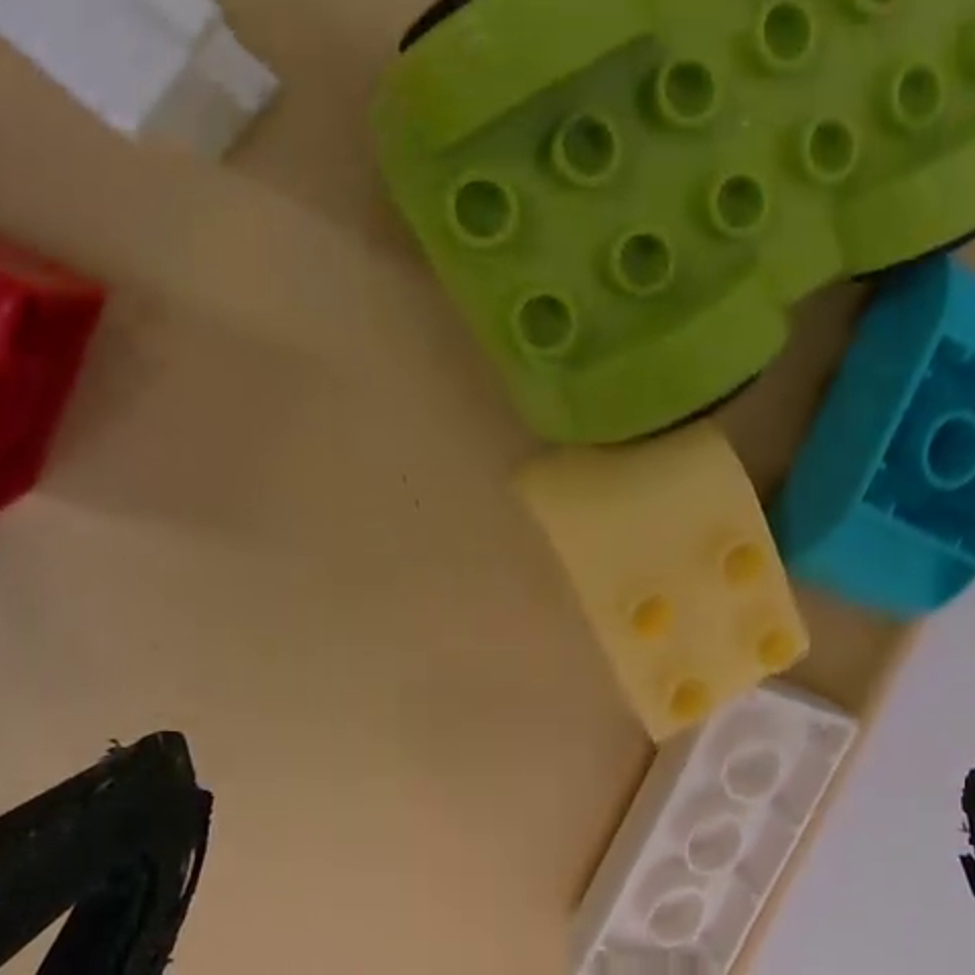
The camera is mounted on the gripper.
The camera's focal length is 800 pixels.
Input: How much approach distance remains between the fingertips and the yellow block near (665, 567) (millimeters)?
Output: approximately 35 mm
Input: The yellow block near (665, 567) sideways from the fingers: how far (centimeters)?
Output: right: 1.3 cm
